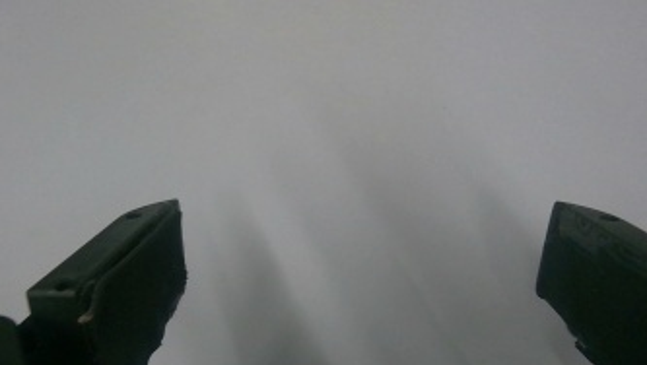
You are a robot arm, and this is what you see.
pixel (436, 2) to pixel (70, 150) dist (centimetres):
17.3
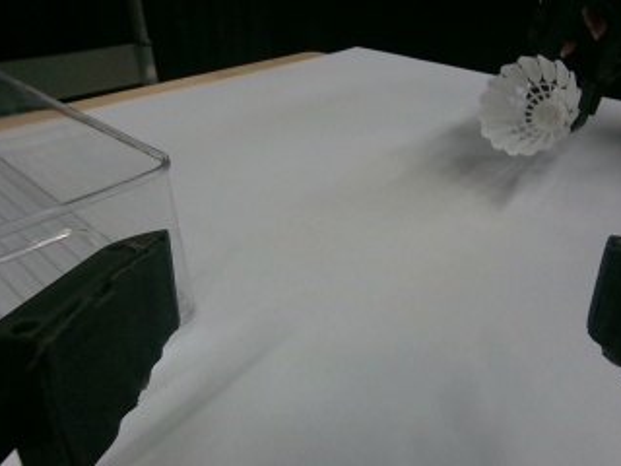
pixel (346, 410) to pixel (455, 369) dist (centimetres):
5.1
